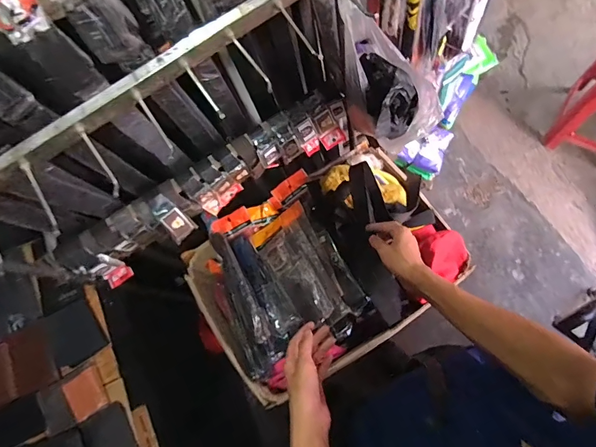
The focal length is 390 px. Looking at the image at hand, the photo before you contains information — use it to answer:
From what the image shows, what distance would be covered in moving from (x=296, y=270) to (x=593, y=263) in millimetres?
1271

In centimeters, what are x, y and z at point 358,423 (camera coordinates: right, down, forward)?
(14.4, 45.5, 92.5)

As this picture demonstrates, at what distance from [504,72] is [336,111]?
4.768ft

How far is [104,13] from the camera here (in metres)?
0.458

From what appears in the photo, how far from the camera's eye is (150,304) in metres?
1.002

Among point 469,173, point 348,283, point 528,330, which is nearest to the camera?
point 528,330

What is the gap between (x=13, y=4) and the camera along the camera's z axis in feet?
1.432

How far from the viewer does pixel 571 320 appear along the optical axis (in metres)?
0.981

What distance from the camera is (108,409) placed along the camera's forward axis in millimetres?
891

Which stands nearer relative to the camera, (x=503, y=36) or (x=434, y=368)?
(x=434, y=368)

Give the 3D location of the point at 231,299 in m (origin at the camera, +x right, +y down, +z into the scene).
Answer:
(-0.134, 0.158, 0.874)

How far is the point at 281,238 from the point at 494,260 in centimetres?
101.4

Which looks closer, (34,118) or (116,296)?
(34,118)

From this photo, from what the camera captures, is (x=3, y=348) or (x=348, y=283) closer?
(x=348, y=283)

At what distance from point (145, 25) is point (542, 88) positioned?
1.856 meters

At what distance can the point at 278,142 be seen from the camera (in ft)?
2.522

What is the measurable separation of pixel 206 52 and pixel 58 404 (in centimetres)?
80.3

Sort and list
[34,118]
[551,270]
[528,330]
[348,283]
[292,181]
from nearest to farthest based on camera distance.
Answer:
1. [528,330]
2. [34,118]
3. [348,283]
4. [292,181]
5. [551,270]

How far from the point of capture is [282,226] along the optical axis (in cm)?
84.5

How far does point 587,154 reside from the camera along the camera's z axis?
1496mm

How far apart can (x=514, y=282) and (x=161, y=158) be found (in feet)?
4.293

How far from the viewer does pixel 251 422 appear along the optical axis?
3.394 feet

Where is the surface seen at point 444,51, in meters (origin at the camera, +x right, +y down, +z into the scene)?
(0.439, -0.514, 1.095)
